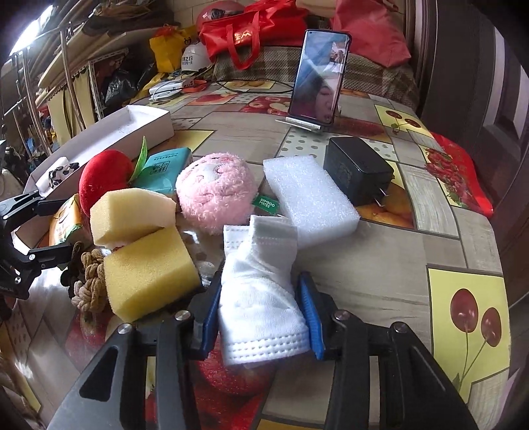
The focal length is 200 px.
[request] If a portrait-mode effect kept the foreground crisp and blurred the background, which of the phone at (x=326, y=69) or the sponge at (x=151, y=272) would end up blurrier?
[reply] The phone
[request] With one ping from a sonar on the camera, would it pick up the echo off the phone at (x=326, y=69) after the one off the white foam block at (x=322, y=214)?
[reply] Yes
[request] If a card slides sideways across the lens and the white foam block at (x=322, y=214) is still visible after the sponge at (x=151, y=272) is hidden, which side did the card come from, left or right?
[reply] Left
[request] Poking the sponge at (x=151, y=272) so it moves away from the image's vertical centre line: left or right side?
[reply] Right
